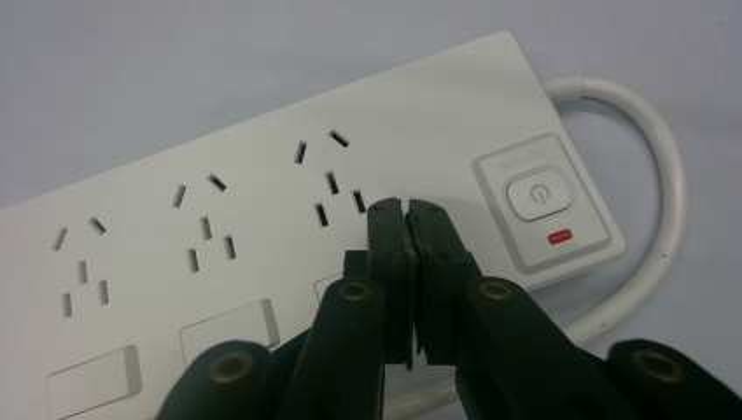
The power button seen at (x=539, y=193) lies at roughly 11 cm from the camera.
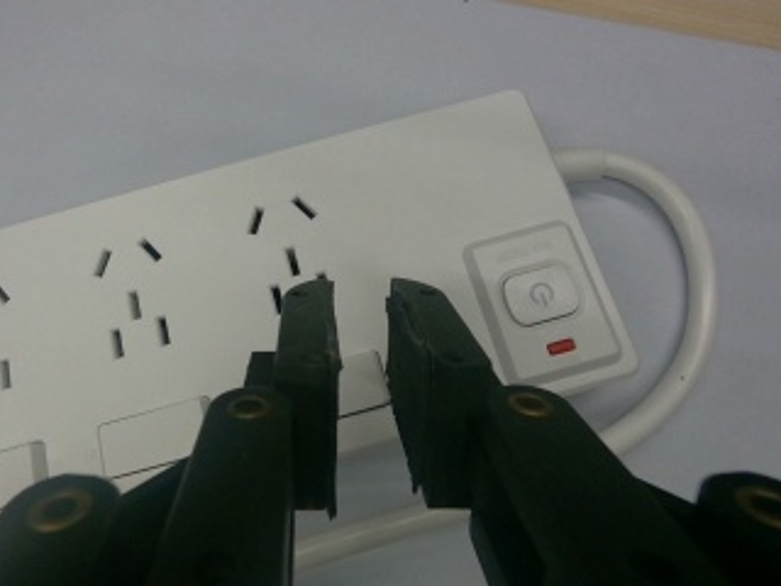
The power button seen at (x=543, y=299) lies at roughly 13 cm from the camera.
